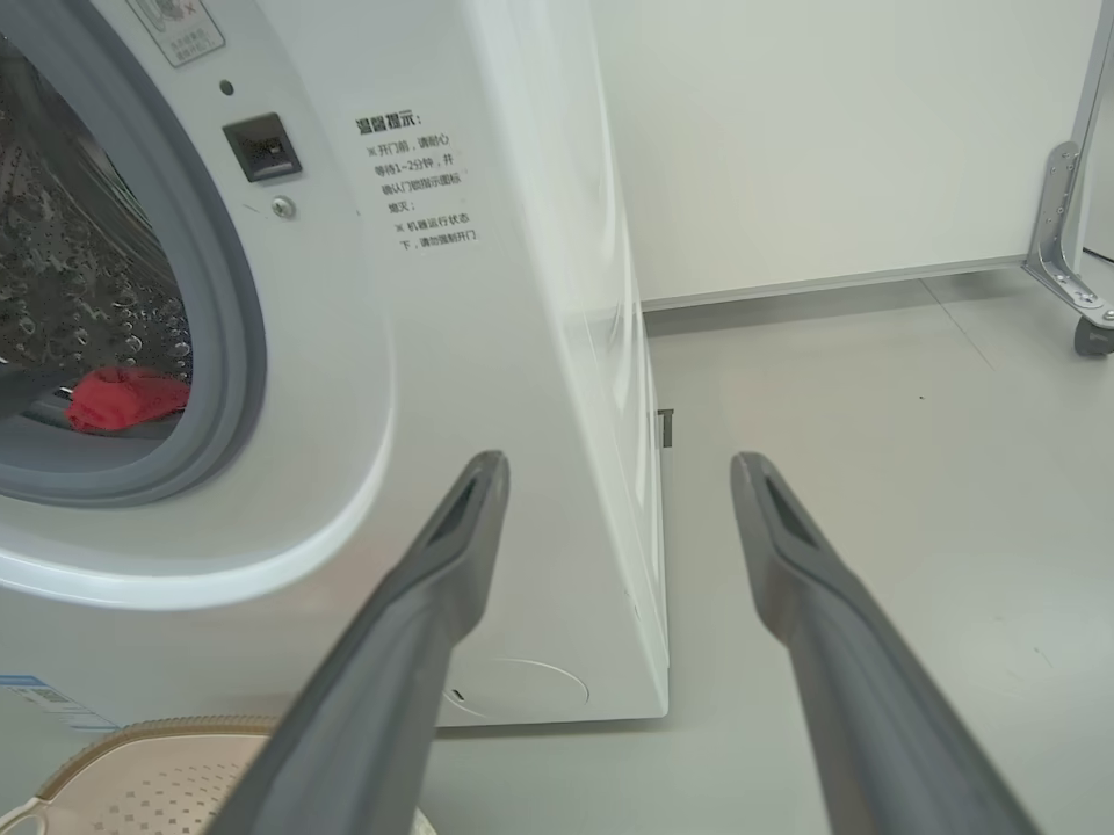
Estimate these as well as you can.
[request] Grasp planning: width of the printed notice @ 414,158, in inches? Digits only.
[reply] 1.3
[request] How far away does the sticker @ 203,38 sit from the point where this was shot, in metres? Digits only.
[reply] 0.186
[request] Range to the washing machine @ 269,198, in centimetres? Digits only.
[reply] 21.9
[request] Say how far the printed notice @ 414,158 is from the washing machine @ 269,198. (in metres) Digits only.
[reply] 0.071
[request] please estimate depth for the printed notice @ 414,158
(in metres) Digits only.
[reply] 0.192
